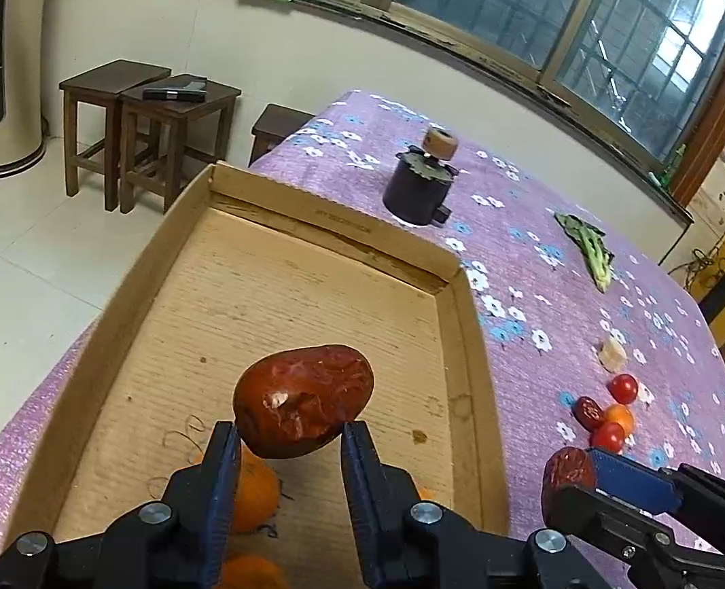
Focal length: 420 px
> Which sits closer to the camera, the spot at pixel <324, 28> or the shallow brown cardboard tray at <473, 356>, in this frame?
The shallow brown cardboard tray at <473, 356>, I think.
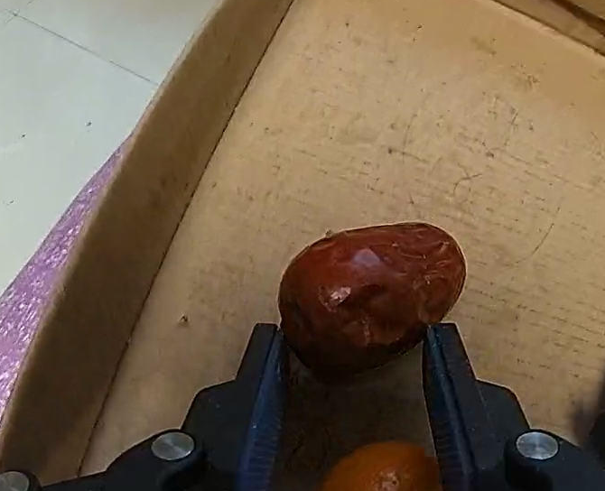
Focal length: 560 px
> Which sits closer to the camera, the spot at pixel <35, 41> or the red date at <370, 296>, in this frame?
The red date at <370, 296>, I think.
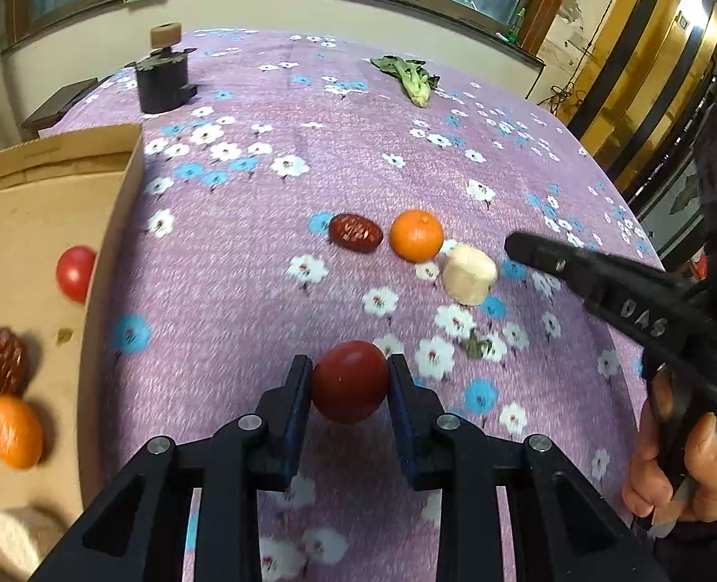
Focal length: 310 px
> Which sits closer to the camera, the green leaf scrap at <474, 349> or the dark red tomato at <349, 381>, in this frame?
The dark red tomato, I think.
